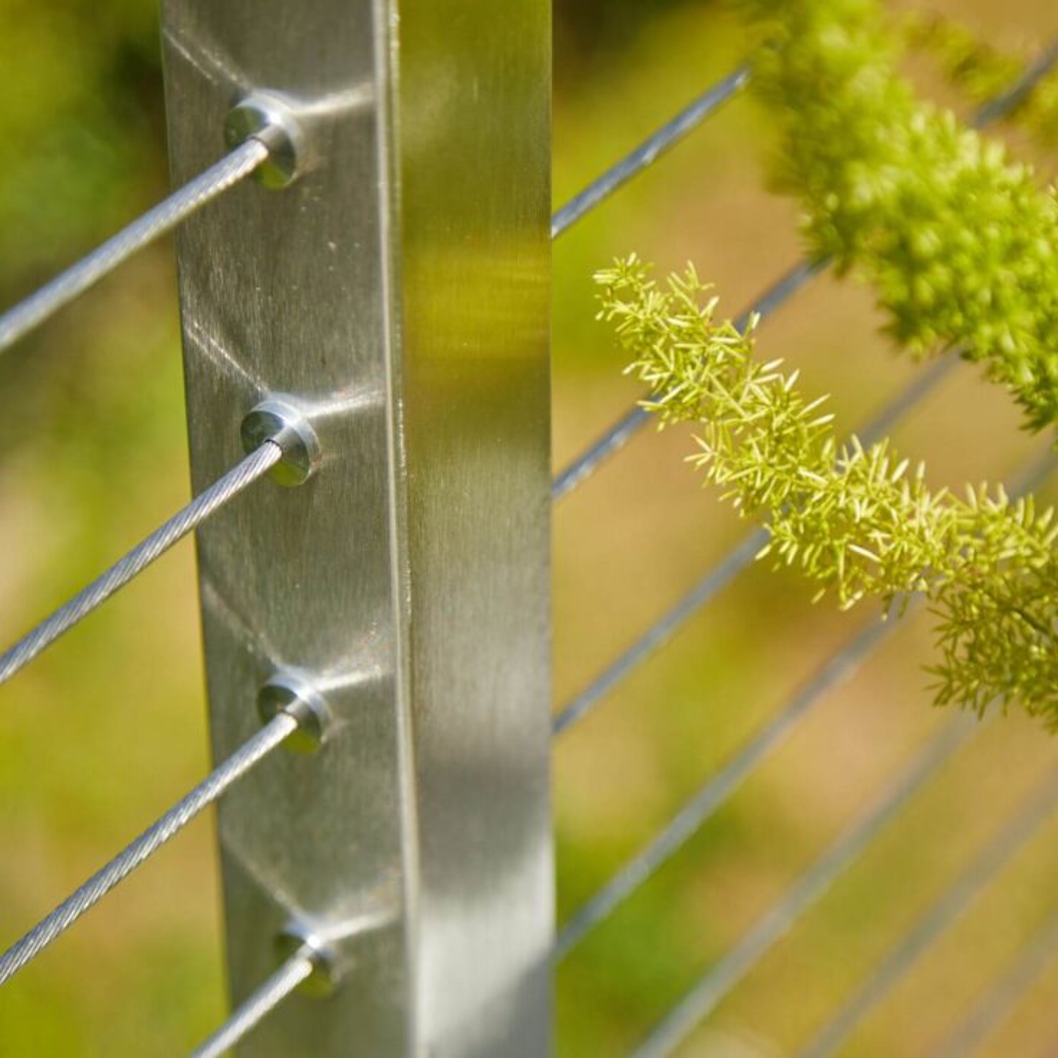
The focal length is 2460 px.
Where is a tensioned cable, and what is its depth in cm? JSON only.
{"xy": [743, 761], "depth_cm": 70.6}
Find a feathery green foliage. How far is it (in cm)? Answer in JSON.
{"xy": [847, 498], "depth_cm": 48.4}
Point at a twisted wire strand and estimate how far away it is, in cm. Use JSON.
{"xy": [730, 567], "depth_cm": 66.5}
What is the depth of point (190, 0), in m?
0.477
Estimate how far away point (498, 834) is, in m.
0.581
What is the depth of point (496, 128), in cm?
49.3
